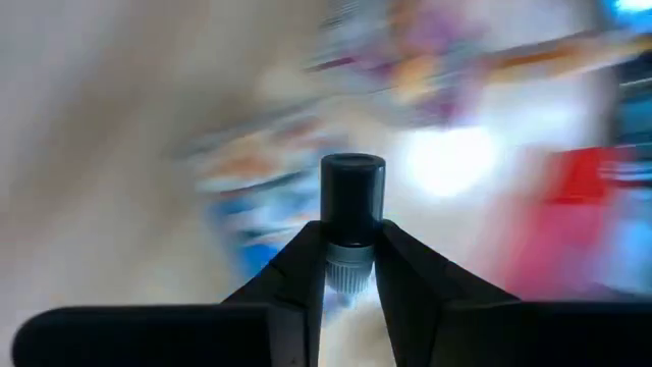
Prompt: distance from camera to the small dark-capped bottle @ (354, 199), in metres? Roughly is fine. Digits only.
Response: 0.09

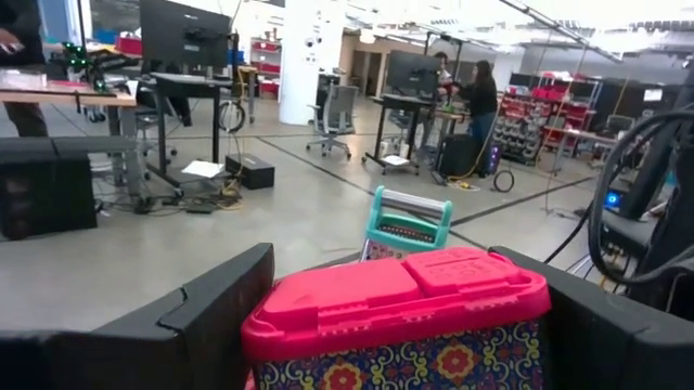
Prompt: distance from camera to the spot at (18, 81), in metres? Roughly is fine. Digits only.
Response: 2.36

